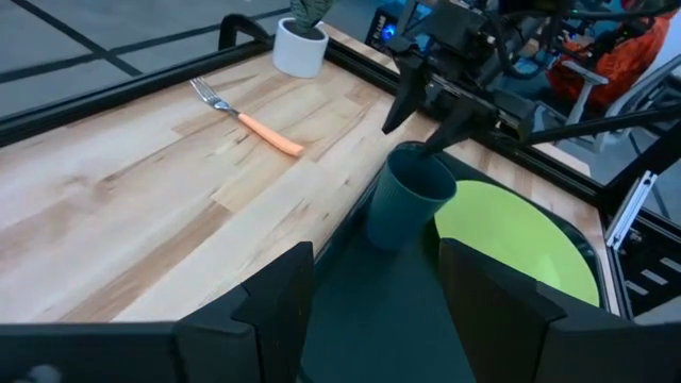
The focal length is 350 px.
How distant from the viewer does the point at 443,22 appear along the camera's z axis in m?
0.31

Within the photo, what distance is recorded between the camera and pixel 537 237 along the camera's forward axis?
52.4 cm

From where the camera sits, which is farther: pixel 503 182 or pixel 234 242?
pixel 503 182

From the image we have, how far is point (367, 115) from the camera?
0.65 m

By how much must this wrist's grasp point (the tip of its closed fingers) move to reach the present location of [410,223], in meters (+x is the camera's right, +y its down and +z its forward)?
(0.062, 0.012, 0.265)

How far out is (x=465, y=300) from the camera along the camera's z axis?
0.09m

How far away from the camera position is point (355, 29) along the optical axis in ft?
9.90

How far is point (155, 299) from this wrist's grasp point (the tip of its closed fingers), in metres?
0.27

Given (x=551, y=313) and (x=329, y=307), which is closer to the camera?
(x=551, y=313)

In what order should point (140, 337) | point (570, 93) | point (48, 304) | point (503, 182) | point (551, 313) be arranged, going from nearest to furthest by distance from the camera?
1. point (140, 337)
2. point (551, 313)
3. point (48, 304)
4. point (503, 182)
5. point (570, 93)

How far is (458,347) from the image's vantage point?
36.0 centimetres

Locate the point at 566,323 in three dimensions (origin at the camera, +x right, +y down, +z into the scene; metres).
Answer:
(0.037, 0.021, 0.057)

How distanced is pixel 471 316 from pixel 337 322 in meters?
0.27

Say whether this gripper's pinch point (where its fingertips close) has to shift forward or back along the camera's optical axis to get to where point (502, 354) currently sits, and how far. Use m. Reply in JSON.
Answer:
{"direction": "back", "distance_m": 0.038}

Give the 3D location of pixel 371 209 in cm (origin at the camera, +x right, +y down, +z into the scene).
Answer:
(3.3, 1.7, 40.6)

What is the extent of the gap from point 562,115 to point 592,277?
191.3 cm

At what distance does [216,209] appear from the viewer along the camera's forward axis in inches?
15.37

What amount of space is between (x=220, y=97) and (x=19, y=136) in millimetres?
249

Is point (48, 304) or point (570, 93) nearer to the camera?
point (48, 304)

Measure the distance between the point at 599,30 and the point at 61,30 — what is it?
2929 mm

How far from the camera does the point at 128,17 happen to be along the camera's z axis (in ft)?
7.54

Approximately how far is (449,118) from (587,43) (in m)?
1.99

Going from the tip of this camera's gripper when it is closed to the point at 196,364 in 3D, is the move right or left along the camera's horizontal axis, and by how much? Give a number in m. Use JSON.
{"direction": "left", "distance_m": 0.027}

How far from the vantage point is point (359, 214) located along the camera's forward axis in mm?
435

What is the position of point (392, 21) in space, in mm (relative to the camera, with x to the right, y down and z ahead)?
(342, -1233, 2440)

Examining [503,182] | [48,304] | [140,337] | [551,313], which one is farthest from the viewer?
[503,182]

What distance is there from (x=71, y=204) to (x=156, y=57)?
211.2 centimetres
